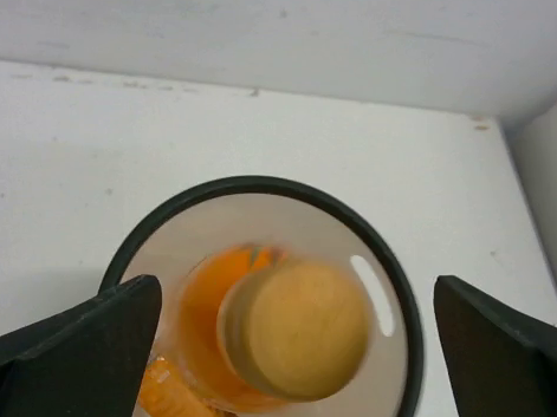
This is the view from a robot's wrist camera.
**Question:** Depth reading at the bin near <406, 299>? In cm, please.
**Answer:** 29.4 cm

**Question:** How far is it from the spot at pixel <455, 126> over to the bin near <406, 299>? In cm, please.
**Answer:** 53.3 cm

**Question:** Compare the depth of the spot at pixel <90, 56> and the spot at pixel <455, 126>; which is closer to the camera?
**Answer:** the spot at pixel <90, 56>

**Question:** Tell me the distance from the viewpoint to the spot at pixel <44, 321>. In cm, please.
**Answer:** 10.6 cm

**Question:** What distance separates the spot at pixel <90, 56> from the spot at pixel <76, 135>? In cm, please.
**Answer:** 9.6 cm

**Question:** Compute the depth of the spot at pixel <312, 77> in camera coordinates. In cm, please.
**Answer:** 63.4 cm

